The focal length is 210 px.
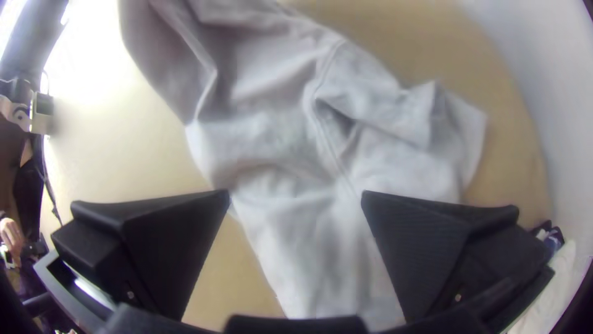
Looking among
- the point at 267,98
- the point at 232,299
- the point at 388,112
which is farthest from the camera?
the point at 232,299

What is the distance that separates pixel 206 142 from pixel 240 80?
0.174 feet

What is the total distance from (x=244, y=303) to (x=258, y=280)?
3.8 cm

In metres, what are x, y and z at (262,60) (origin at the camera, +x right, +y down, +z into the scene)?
(-0.026, -0.061, 0.151)

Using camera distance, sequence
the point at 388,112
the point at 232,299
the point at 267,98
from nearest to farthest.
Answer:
the point at 388,112 → the point at 267,98 → the point at 232,299

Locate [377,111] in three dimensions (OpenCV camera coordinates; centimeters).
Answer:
(5.0, -1.9, 12.5)

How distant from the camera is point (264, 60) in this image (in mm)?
150

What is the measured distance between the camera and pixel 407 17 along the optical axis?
18.2 centimetres

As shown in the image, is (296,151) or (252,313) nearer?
(296,151)

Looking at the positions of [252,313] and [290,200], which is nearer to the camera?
[290,200]

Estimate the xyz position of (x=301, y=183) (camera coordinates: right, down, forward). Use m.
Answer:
(0.003, 0.028, 0.144)

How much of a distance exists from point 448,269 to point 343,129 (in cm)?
10.8

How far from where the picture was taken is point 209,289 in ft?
0.554

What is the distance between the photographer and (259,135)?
0.141 meters

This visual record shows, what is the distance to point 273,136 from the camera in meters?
0.142

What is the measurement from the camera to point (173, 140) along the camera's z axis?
7.14 inches

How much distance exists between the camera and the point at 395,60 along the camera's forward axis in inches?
7.03

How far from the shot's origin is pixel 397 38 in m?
0.180

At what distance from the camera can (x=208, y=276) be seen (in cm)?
17.0

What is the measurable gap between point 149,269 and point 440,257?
8.6 centimetres

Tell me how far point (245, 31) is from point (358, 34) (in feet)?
0.352

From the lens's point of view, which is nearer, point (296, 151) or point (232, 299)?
point (296, 151)

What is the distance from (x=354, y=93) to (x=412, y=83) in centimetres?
9.4
